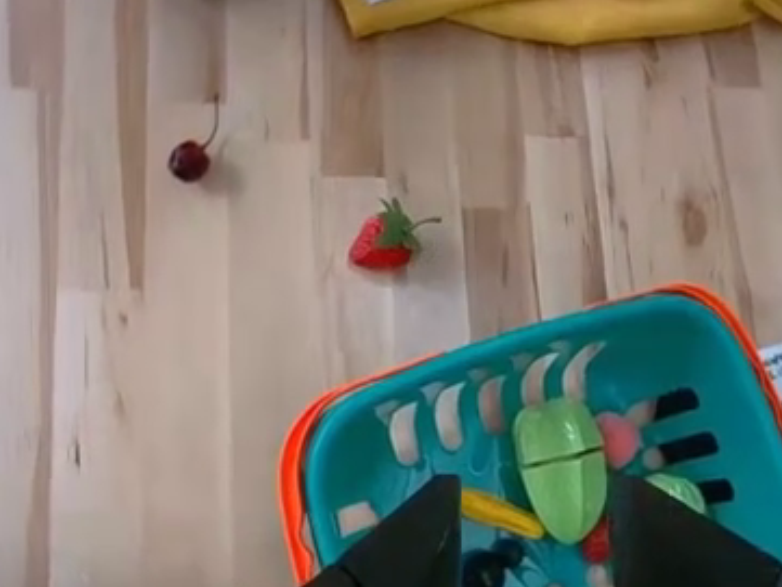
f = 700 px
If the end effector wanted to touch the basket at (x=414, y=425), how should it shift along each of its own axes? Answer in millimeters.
left by 49 millimeters, down by 98 millimeters, forward by 266 millimeters
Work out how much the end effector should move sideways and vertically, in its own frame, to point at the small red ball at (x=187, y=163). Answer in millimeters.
left by 173 millimeters, up by 41 millimeters
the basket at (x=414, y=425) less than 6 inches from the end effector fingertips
no
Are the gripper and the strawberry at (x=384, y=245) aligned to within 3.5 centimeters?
no
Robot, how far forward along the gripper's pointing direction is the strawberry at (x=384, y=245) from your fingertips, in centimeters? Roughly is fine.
29 centimeters
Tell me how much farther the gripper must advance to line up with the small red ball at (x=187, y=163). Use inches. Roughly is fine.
12 inches
